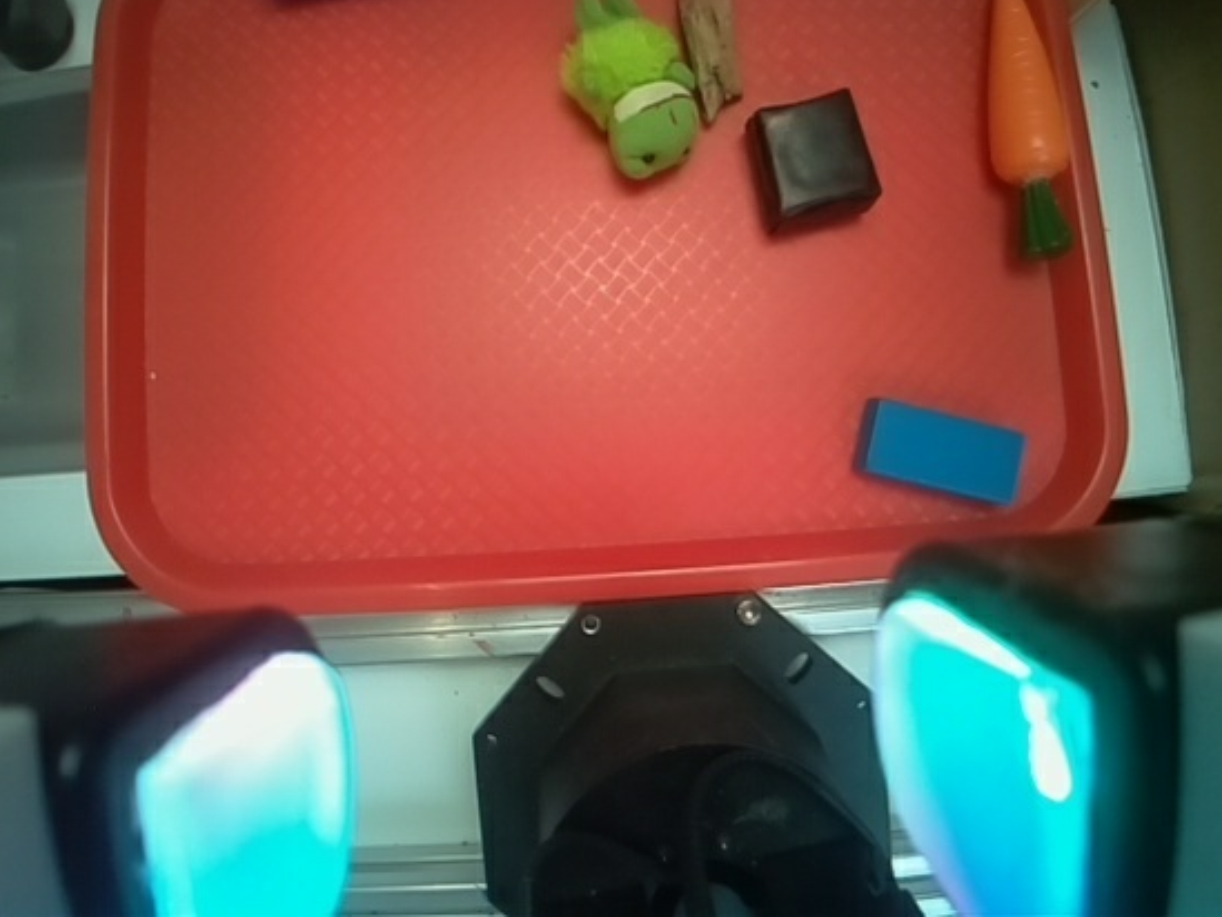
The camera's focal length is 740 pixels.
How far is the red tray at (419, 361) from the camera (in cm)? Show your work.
Physical span: about 41.5 cm
Opposite edges: (89, 267), (1097, 197)
Apparent span = sqrt((1097 - 89)^2 + (267 - 197)^2) = 1010 px
Distance = focal length * physical span / apparent span = 740 * 41.5 / 1010 = 30.4 cm
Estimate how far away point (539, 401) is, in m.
0.30
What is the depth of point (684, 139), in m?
0.29
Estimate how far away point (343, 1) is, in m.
0.31
